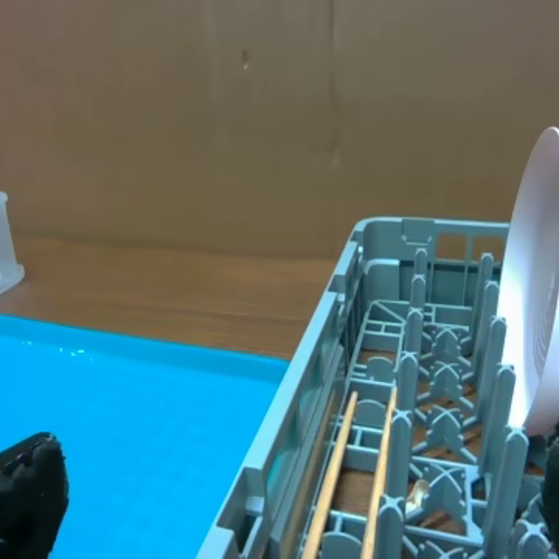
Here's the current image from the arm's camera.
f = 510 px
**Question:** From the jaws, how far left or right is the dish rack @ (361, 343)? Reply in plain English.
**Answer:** Laterally, the dish rack @ (361, 343) lies away from the gripper tips by 1.9 in right.

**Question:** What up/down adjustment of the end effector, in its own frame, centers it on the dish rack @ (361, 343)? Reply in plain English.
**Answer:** The up/down move of the end effector in its own frame that lines it up with the dish rack @ (361, 343) is 6.7 in down.

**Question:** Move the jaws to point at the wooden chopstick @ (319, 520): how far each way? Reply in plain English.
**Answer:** The alignment correction needed for the wooden chopstick @ (319, 520) in the gripper frame is 0.3 in right and 6.4 in down.

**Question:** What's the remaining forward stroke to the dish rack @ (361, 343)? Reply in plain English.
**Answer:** Ignoring sideways offset, the dish rack @ (361, 343) is ahead of the fingertips along the approach axis by 12.3 in.

